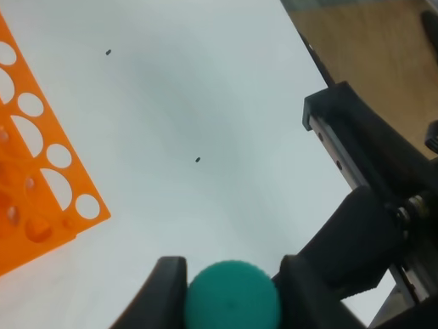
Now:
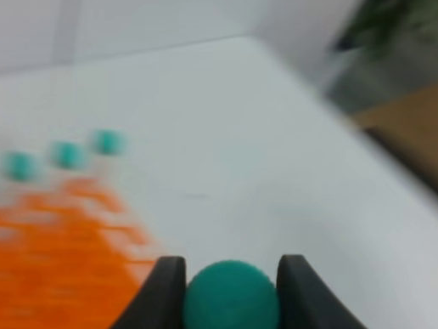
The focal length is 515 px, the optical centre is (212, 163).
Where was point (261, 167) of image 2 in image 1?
[207, 42]
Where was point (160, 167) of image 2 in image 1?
[91, 12]
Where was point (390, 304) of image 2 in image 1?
[313, 215]
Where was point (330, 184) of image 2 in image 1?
[274, 78]
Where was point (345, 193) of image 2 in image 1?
[288, 91]
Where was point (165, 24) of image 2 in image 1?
out of view
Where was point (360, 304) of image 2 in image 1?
[286, 211]
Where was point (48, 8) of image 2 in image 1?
out of view
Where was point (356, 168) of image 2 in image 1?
[301, 67]
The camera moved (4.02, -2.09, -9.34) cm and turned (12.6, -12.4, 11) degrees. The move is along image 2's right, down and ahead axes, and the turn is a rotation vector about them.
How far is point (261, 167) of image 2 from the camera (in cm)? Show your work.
Same point in image 1: (207, 42)
Lens distortion: small
Without the rotation = (207, 42) rotated by (-12.6, 12.4, -11) degrees = (306, 148)
Parallax in x = 306 − 261 = 45 px
Pixels from centre = 306 − 212 = 94 px
Depth = (focal length × move right − pixels from centre × move ahead) / parallax = (515 × 4.02 − 94 × (-9.34)) / 45 = (2070.3 − (-877.96)) / 45 = 2948.26 / 45 = 65.5 cm
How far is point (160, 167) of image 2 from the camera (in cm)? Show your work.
Same point in image 1: (91, 12)
Lens distortion: small
Without the rotation = (91, 12) rotated by (-12.6, 12.4, -11) degrees = (192, 145)
Parallax in x = 192 − 160 = 32 px
Pixels from centre = 192 − 212 = -20 px
Depth = (focal length × move right − pixels from centre × move ahead) / parallax = (515 × 4.02 − (-20) × (-9.34)) / 32 = (2070.3 − 186.8) / 32 = 1883.5 / 32 = 58.9 cm
